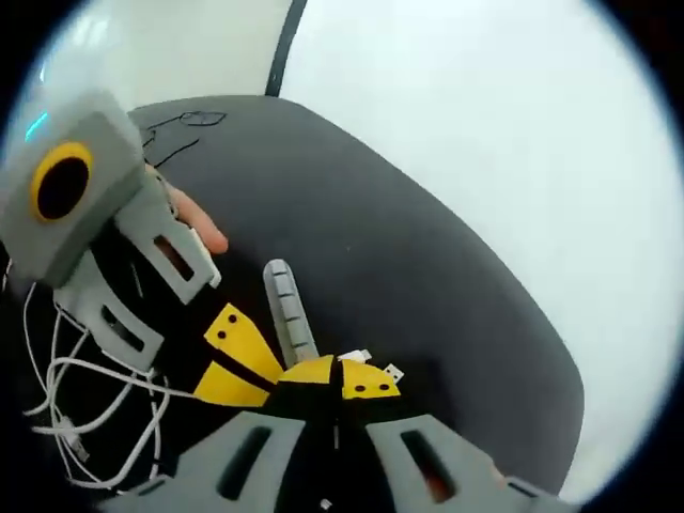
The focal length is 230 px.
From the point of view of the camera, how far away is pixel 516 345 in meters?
0.168

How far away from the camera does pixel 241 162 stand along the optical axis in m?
0.244

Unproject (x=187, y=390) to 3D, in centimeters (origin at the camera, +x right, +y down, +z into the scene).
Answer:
(-6.6, 5.7, 6.6)

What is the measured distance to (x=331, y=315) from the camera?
0.144 meters

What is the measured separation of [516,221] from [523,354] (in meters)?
0.182

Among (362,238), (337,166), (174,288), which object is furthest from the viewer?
(337,166)

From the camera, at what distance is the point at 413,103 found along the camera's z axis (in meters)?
0.312

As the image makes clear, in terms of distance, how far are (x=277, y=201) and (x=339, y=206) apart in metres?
0.065

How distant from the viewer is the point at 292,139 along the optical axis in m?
0.338

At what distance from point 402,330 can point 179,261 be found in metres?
0.145

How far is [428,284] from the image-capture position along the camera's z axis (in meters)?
0.191

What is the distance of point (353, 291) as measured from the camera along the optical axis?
0.164 m

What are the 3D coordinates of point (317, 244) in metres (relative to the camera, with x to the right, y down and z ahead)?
(-0.020, -0.010, 0.186)

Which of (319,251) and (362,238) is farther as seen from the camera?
(362,238)

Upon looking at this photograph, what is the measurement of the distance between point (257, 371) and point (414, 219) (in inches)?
9.43

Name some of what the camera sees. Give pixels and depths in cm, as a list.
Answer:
- small grey rack (289,310): 12.8 cm

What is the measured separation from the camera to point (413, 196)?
31.4 centimetres

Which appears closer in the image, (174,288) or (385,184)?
(174,288)
